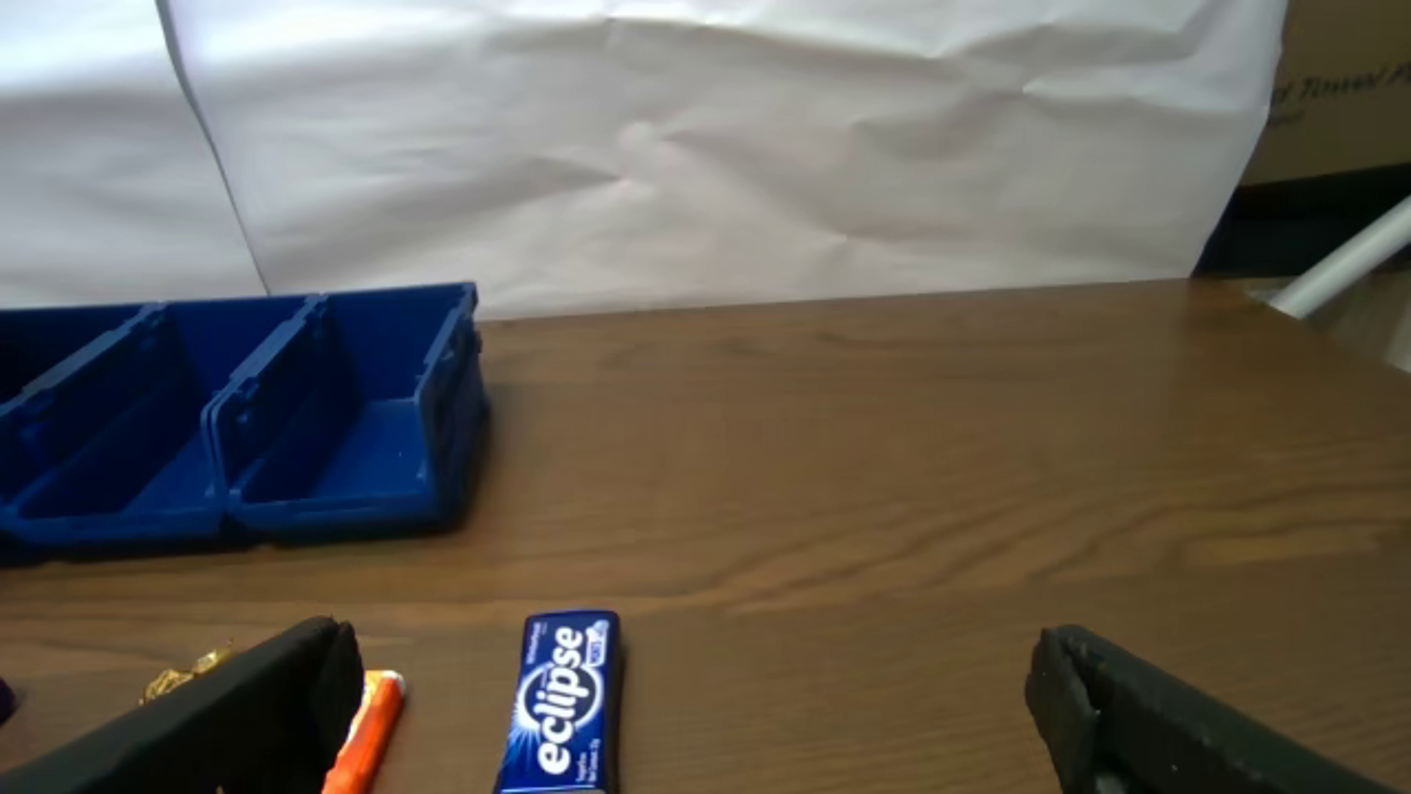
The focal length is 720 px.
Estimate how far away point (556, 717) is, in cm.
25.8
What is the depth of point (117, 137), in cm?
50.3
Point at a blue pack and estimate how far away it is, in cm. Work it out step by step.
Position in the image: (561, 748)
Edge pixels: (514, 700), (618, 705)
Span in pixels = sqrt((618 - 514)^2 + (705 - 700)^2) = 104 px
Physical span: about 3.8 cm
Depth = focal length * physical span / span in pixels = 720 * 3.8 / 104 = 26.3 cm
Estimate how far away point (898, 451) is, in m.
0.431
